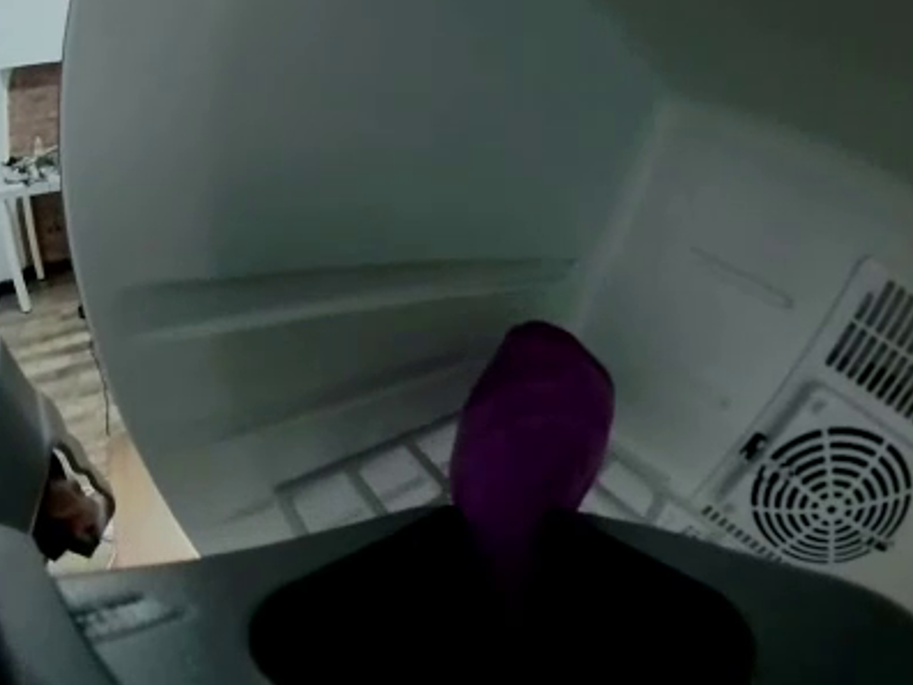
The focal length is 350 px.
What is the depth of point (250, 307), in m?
0.07
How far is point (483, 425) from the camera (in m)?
0.11
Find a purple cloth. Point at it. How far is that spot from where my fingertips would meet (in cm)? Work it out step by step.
Where the fingertips would meet: pixel (486, 493), depth ~ 10.7 cm
Purple cloth: pixel (533, 413), depth ~ 10.9 cm
Ahead = object depth - fingertip depth = 10.9 - 10.7 = 0.2 cm
Right of the fingertips ~ 1.5 cm
Down from the fingertips ~ -2.6 cm
Distance = sqrt(ahead**2 + right**2 + down**2) = sqrt(0.2**2 + 1.5**2 + (-2.6)**2) = 3.0 cm
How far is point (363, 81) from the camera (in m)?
0.07
